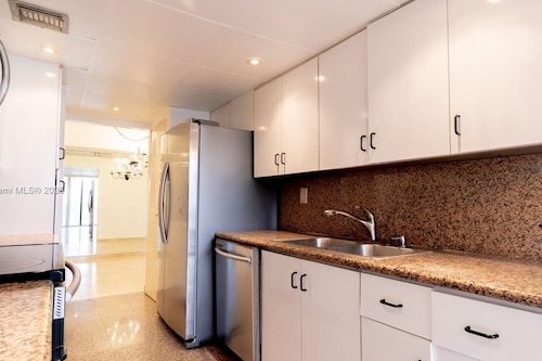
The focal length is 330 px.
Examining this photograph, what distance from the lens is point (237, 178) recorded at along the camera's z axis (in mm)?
2964

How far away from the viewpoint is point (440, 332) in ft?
3.73

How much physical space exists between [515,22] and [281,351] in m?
1.98

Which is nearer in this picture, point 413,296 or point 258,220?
point 413,296

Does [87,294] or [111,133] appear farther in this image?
[111,133]

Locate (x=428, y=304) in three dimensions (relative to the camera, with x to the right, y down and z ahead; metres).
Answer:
(0.58, 0.45, 1.19)

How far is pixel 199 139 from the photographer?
2.78 meters

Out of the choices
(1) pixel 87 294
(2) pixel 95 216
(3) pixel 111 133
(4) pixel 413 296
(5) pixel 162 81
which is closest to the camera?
(4) pixel 413 296

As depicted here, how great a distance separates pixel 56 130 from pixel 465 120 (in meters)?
2.82

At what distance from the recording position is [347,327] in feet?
4.95

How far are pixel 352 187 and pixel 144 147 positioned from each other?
19.7 feet

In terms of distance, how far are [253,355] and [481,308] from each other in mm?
1573

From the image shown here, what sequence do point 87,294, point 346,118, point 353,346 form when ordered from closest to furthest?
point 353,346 < point 346,118 < point 87,294

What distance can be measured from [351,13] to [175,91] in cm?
194

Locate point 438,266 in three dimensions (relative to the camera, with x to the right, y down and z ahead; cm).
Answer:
(68, 35, 134)

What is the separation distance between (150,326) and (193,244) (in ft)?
3.32

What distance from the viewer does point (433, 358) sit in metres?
1.16

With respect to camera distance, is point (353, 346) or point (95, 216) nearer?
point (353, 346)

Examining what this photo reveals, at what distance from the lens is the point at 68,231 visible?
8.48m

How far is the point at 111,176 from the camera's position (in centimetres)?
796

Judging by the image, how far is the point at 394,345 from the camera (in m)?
1.29

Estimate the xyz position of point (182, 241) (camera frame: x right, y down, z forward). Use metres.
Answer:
(-0.75, 0.52, 2.79)

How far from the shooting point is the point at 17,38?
2212 millimetres
